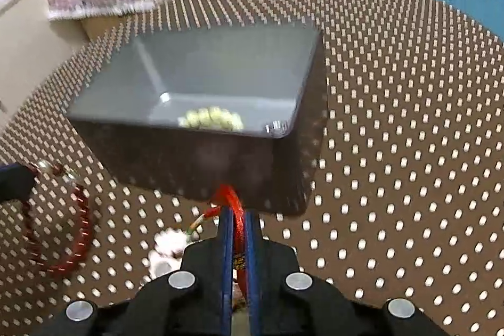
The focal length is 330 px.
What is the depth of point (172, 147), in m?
0.17
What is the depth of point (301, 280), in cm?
7.6
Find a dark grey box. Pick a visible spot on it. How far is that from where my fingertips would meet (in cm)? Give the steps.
Where the fingertips would meet: pixel (239, 226), depth: about 12.9 cm
Dark grey box: pixel (265, 72), depth: about 22.8 cm
Ahead = object depth - fingertip depth = 22.8 - 12.9 = 9.9 cm
Right of the fingertips: about 1.9 cm
Down from the fingertips: about -8.1 cm
Straight-line distance = sqrt(ahead^2 + right^2 + down^2) = sqrt(9.9^2 + 1.9^2 + (-8.1)^2) = 12.9 cm
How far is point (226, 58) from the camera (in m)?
0.23
